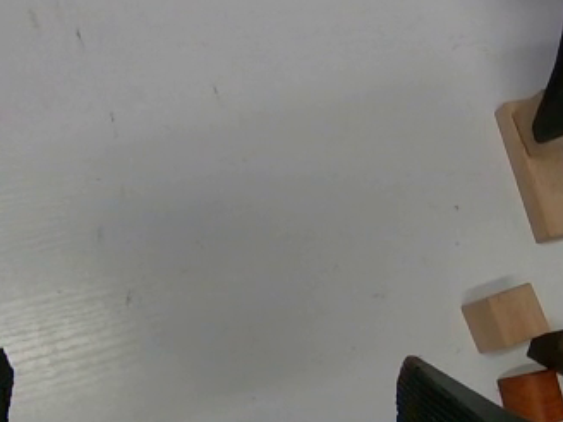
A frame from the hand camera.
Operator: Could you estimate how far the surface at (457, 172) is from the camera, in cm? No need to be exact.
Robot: 43 centimetres
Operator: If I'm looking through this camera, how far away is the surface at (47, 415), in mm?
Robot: 333 millimetres
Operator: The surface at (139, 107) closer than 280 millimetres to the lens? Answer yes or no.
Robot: no
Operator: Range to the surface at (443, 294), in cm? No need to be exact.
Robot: 40 centimetres
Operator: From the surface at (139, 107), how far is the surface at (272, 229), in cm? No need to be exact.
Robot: 10 centimetres
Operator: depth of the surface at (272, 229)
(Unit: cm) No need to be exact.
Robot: 39 centimetres
